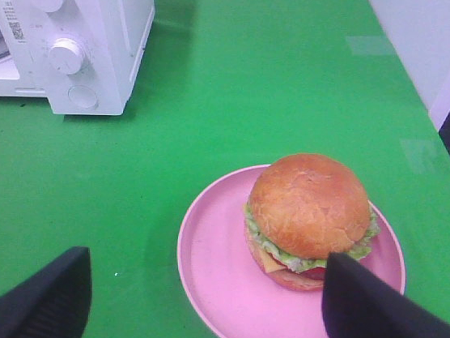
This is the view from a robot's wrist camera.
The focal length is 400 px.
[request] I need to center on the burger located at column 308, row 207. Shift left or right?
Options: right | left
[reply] right
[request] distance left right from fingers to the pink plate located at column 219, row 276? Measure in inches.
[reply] right: 0.4 inches
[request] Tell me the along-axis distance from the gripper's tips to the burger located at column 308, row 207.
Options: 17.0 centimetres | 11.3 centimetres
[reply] 17.0 centimetres
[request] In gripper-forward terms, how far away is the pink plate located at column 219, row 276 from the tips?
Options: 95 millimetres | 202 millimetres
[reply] 202 millimetres
